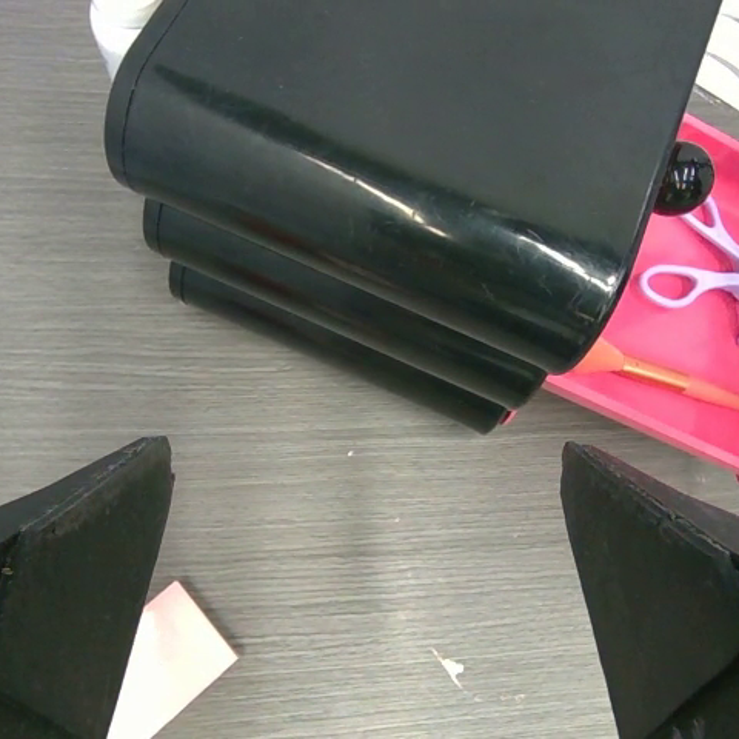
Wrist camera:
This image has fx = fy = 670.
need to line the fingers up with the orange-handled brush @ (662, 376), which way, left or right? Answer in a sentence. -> From the hand's current position, the orange-handled brush @ (662, 376) is to the right.
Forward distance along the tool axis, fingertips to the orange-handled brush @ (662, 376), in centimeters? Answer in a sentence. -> Along the gripper's pointing direction, the orange-handled brush @ (662, 376) lies ahead of the fingertips by 13.4 centimeters.
